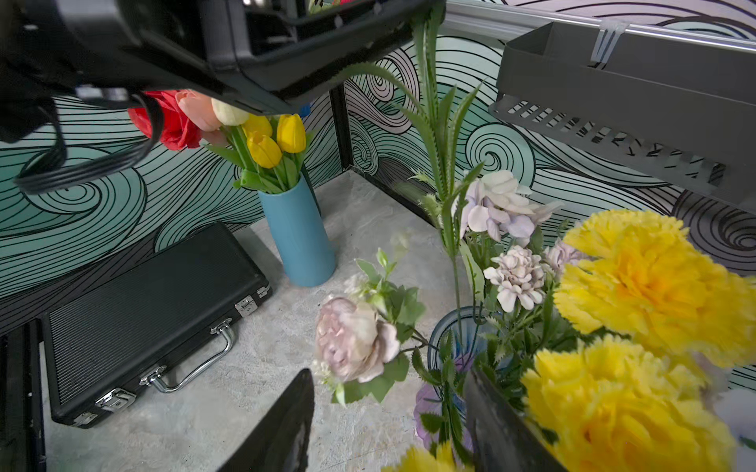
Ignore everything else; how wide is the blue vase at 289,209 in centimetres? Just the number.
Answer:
8.6
